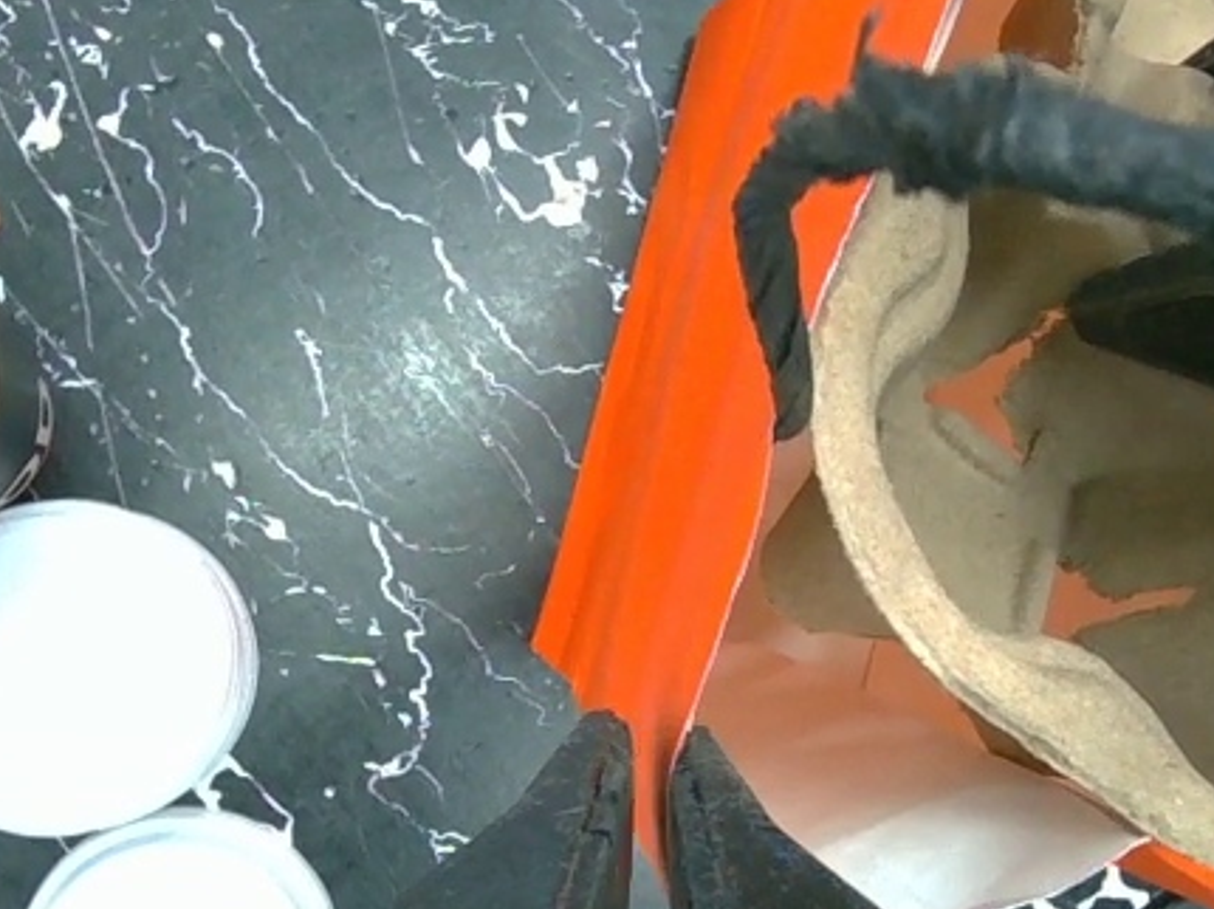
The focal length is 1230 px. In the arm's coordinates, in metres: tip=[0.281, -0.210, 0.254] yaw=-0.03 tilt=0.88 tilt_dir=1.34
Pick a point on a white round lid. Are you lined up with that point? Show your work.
White round lid: pixel (182, 885)
Where the gripper would land, going straight down: (473, 623)
Offset right in the picture ~ -0.085 m
Offset up in the picture ~ -0.075 m
Picture right, in the arm's axes = (cos(yaw), sin(yaw)) = (cos(-0.03), sin(-0.03)) = (1.000, -0.030)
Picture up, in the arm's axes = (-sin(yaw), cos(yaw)) = (0.030, 1.000)
Move = offset right * picture right + offset up * picture up = -0.085 * (1.000, -0.030) + (-0.075) * (0.030, 1.000) = (-0.087, -0.072) m
Target = tip + move = (0.281, -0.210) + (-0.087, -0.072) = (0.194, -0.282) m
Distance to move = sqrt((-0.087)**2 + (-0.072)**2) = 0.113 m
Lined up (within 0.02 m)? 0.113 >= 0.02, so no
